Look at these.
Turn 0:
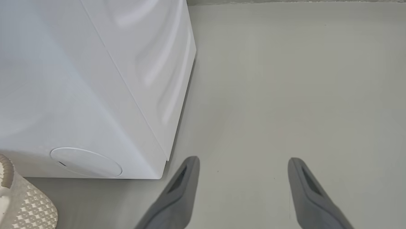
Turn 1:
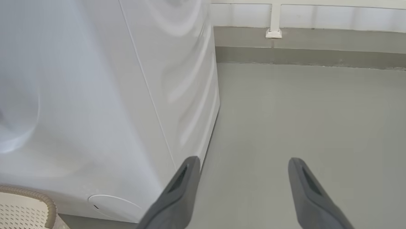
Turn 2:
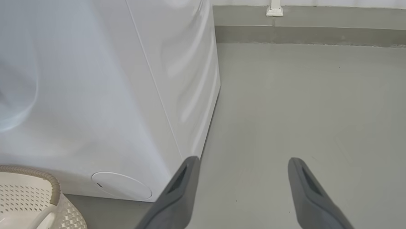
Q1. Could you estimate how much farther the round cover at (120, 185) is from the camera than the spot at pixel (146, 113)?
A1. 13.3 cm.

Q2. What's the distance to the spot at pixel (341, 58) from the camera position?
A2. 72.6 cm.

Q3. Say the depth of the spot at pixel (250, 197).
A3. 43.0 cm.

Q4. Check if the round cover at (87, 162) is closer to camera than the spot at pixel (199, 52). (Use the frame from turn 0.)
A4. Yes.

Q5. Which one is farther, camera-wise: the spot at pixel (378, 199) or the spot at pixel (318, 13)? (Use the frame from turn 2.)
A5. The spot at pixel (318, 13).

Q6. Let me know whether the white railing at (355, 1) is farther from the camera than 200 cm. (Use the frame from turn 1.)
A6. No.

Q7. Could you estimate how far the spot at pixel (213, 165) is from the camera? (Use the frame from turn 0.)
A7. 41.8 cm.

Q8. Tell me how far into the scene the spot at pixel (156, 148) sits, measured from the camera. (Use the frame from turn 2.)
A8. 31.3 cm.

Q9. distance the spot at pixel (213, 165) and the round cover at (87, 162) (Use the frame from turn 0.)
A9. 20.8 cm.

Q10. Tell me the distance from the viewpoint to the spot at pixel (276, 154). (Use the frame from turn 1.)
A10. 53.4 cm.

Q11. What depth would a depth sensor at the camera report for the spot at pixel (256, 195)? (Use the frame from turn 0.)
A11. 36.4 cm.

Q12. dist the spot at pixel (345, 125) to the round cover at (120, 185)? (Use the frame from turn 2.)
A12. 52.5 cm.

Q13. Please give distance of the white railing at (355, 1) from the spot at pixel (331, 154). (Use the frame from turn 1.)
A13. 61.3 cm.

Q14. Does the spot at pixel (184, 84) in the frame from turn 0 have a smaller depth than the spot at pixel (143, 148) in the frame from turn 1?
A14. No.

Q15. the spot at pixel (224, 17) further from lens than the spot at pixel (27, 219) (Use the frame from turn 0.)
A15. Yes.

